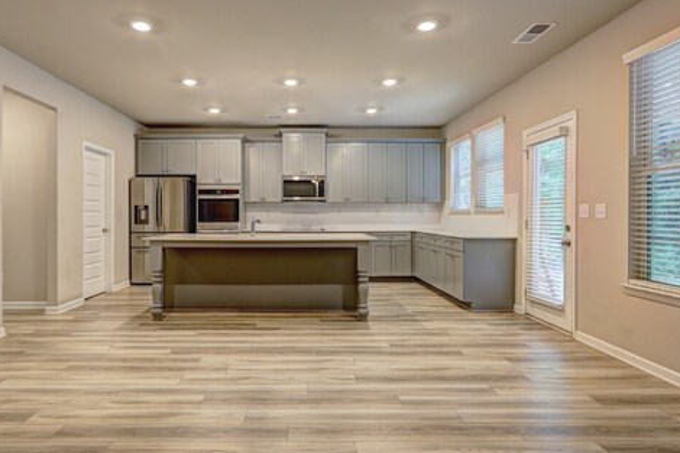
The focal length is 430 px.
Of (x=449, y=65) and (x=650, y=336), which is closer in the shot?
(x=650, y=336)

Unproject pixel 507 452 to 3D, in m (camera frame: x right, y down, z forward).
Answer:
(0.83, 1.13, 2.26)

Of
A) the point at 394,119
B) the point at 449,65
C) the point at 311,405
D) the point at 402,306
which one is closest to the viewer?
the point at 311,405

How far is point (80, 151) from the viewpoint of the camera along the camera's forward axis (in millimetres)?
5350

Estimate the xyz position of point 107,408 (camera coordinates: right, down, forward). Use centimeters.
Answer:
(-144, 112, 257)

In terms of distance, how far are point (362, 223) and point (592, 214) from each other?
14.8 feet

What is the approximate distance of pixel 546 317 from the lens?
16.1 ft

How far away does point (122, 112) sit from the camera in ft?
21.5

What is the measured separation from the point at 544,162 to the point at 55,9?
4.90 metres

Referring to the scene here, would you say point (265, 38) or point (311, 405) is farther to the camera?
point (265, 38)

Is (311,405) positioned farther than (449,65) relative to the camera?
No

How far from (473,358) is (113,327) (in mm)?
3571

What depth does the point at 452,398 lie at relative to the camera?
2877mm

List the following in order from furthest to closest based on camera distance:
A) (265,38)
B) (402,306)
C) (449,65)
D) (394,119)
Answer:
(394,119), (402,306), (449,65), (265,38)

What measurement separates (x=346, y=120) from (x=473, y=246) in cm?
320

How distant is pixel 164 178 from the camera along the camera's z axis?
6.95m

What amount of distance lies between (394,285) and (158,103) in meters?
4.73

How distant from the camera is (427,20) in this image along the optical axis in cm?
357

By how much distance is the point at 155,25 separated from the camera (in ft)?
11.4

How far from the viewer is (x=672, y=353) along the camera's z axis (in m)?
3.27

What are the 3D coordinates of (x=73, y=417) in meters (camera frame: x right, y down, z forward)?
(-1.57, 1.12, 2.44)

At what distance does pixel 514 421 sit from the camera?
2592 mm

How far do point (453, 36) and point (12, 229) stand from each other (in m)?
5.54
